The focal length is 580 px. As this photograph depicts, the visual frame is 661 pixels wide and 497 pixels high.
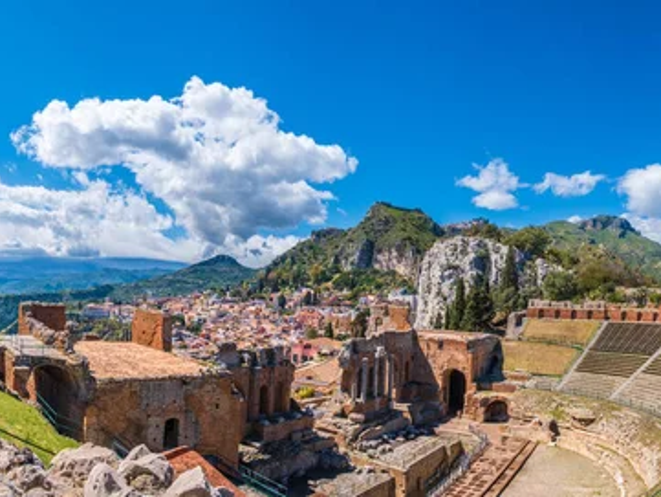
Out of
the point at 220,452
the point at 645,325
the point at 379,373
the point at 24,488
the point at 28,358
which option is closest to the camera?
the point at 24,488

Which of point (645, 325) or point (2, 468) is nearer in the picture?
point (2, 468)

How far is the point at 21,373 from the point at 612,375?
30033mm

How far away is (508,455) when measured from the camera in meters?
25.4

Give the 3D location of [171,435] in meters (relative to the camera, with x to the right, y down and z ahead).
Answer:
(-4.34, 5.13, 16.27)

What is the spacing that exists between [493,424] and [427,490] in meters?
11.4

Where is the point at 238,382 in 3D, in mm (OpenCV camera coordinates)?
(-3229, 4768, 20997)

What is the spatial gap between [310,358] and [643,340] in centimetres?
3372

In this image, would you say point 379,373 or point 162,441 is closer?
point 162,441

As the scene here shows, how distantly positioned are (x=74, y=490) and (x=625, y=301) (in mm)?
58043

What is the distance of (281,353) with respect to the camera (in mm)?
22839

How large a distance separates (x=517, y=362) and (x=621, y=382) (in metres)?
7.33

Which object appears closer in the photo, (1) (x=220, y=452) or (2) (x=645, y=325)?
(1) (x=220, y=452)

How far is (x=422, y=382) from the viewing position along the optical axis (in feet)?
119

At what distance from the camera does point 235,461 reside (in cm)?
1772

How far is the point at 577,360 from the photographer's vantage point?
36.0 meters

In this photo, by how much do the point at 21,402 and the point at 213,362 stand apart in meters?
8.01

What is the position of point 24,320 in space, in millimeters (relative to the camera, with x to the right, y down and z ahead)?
(-9821, 2310, 19355)

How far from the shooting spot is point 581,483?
876 inches

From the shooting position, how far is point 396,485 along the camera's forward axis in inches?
814

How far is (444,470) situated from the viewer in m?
23.6

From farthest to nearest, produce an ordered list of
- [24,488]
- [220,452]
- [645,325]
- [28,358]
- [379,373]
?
[645,325] → [379,373] → [220,452] → [28,358] → [24,488]
